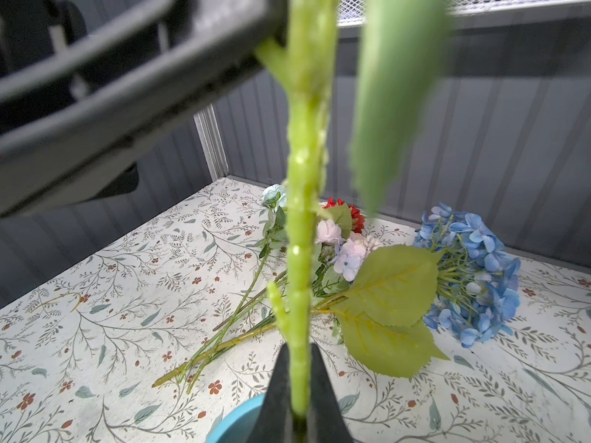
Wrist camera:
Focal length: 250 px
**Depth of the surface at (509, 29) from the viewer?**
Roughly 341 mm.

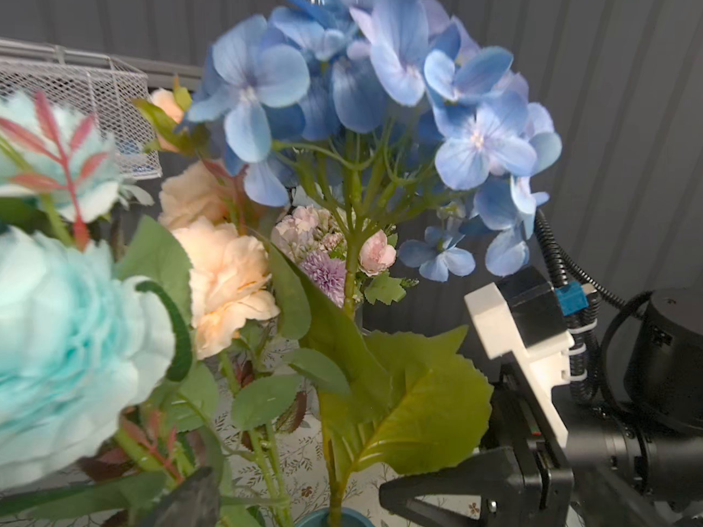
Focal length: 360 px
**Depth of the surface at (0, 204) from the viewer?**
Roughly 127 mm.

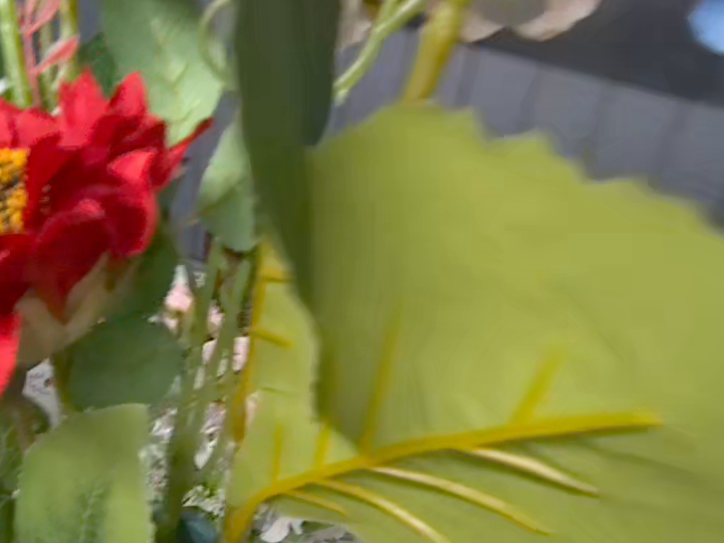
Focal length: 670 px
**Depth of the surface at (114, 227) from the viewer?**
Roughly 123 mm.

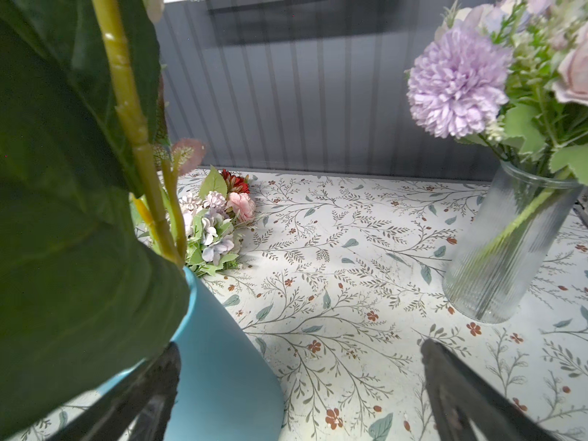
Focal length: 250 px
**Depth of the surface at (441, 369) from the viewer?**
Roughly 84 mm.

